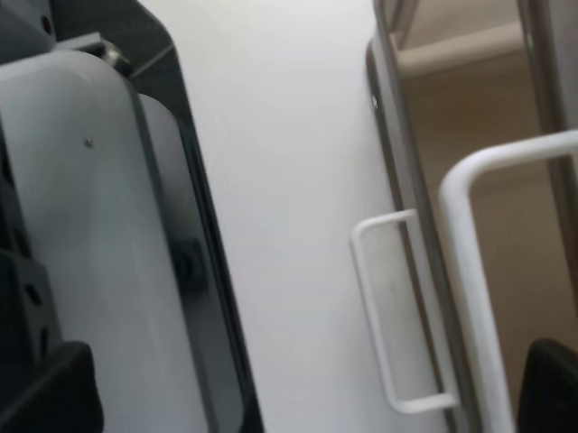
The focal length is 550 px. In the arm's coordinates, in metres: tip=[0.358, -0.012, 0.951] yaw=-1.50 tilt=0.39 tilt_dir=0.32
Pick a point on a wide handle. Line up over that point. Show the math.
Wide handle: at (470, 271)
Going straight down, the gripper lands at: (319, 256)
Offset right in the image ≈ 0.037 m
Offset up in the image ≈ 0.017 m (measured parallel to the ground, though from here the point appears below the landing spot)
Image right, in the arm's axes = (cos(yaw), sin(yaw)) = (cos(-1.50), sin(-1.50)) = (0.071, -0.997)
Image up, in the arm's axes = (-sin(yaw), cos(yaw)) = (0.997, 0.071)
Move = offset right * image right + offset up * image up = 0.037 * (0.071, -0.997) + 0.017 * (0.997, 0.071) = (0.020, -0.036) m
Target = tip + move = (0.358, -0.012) + (0.020, -0.036) = (0.378, -0.048) m
Length of the move = sqrt(0.020^2 + (-0.036)^2) = 0.041 m
Lined up already (within 0.02 m)? 0.041 >= 0.02, so no
